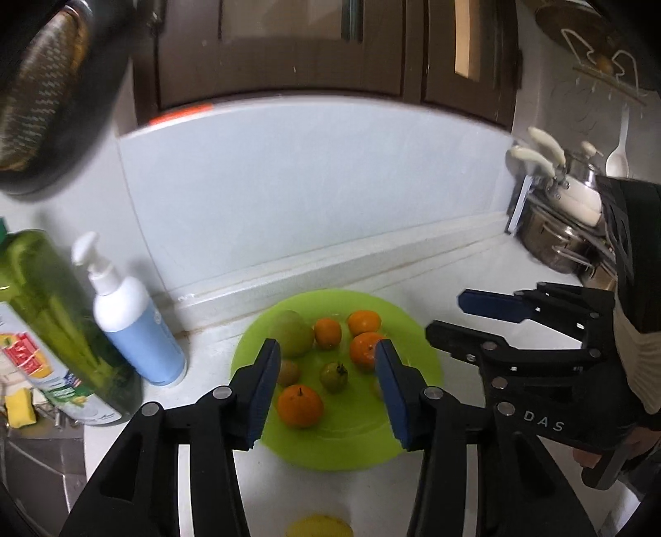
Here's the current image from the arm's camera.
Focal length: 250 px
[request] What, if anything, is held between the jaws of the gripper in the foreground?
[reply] The gripper in the foreground is not holding anything.
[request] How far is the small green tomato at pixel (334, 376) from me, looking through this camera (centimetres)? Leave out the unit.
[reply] 23.1
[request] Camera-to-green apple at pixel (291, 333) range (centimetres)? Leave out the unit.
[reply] 24.8
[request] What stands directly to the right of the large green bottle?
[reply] A white and blue pump bottle
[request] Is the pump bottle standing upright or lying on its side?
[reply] Standing upright
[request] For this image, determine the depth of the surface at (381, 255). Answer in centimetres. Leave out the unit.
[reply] 37.3
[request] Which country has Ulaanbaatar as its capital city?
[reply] Mongolia
